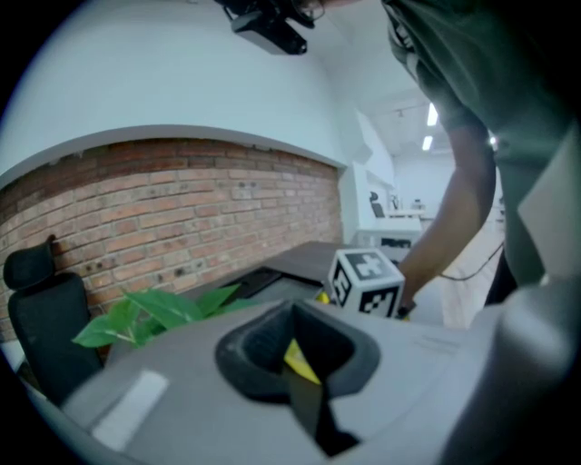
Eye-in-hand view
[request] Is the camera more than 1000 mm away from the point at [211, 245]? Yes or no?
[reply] no
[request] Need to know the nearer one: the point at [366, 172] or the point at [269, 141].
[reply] the point at [269, 141]
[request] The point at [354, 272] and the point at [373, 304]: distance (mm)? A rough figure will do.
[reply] 42 mm
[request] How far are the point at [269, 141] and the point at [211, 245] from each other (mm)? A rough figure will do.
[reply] 618 mm
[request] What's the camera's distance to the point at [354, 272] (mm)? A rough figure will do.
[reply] 138 mm
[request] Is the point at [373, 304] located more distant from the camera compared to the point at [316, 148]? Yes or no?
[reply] no
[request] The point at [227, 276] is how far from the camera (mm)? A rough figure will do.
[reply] 613 mm
